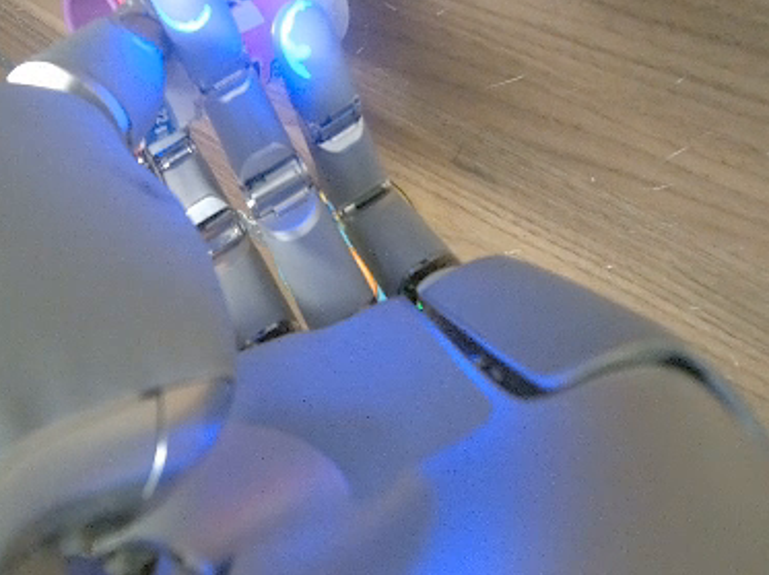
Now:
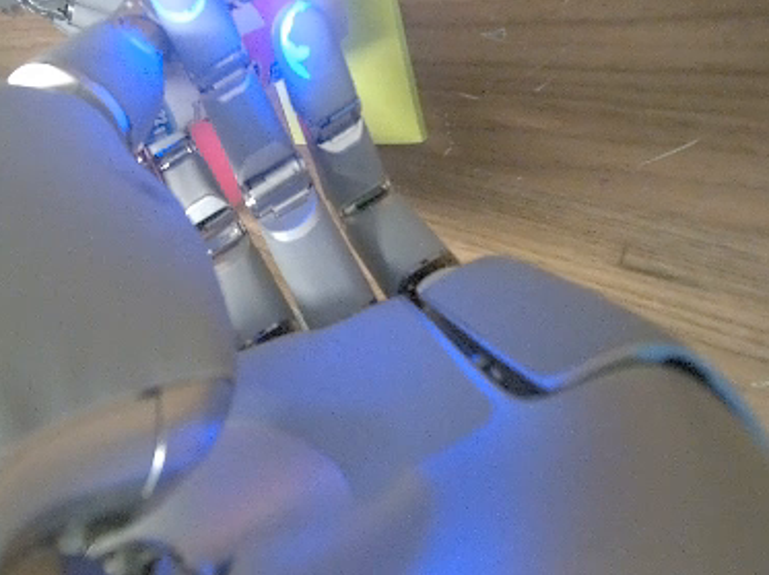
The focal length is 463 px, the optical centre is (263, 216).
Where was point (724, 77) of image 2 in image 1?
[549, 35]
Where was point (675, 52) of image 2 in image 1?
[528, 9]
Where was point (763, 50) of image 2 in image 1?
[573, 22]
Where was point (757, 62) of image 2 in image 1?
[567, 30]
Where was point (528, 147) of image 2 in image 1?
[421, 59]
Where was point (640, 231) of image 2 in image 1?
[473, 138]
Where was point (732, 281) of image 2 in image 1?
[514, 180]
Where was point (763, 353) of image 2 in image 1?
[516, 231]
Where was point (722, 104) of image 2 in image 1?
[543, 54]
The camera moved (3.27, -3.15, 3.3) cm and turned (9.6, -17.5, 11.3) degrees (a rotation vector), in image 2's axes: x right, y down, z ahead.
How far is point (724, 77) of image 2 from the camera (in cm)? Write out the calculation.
Match in image 1: (549, 35)
Lens distortion: small, but non-square pixels can throw off triangulation
Estimated depth: about 12.5 cm
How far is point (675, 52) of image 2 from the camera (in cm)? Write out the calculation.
Match in image 1: (528, 9)
Lens distortion: small, but non-square pixels can throw off triangulation
Estimated depth: about 12.9 cm
